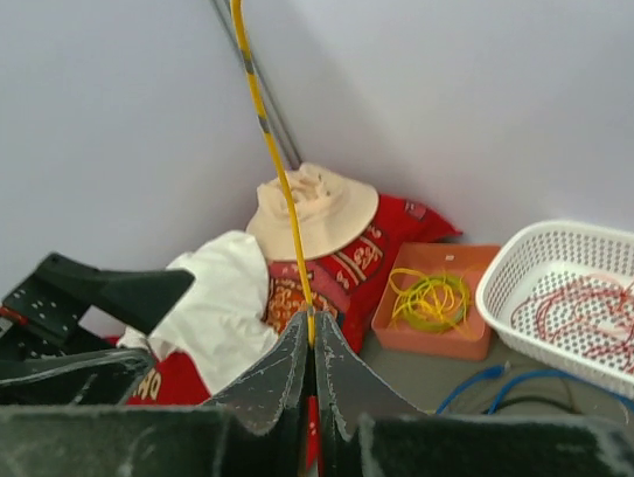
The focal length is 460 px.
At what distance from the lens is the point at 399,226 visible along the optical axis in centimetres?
85.0

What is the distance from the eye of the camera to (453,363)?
2.370 feet

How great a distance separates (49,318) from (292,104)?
2.412 feet

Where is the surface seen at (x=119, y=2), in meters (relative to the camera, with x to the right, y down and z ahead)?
(-0.315, -0.375, 0.746)

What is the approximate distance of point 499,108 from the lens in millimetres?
682

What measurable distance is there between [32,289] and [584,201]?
0.726m

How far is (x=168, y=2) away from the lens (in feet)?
2.632

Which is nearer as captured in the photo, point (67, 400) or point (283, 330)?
point (67, 400)

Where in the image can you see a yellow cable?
(271,145)

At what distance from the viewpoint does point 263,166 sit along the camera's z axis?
40.23 inches

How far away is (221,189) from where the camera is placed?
3.133 feet

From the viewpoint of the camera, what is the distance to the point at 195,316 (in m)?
0.683

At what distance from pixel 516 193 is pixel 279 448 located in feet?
2.647

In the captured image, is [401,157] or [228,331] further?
[401,157]

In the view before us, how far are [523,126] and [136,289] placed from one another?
0.591 metres

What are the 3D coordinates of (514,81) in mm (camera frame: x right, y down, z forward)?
(276, -219, 642)

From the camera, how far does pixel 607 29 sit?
530mm

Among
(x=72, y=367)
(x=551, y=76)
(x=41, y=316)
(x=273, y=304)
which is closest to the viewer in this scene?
(x=72, y=367)
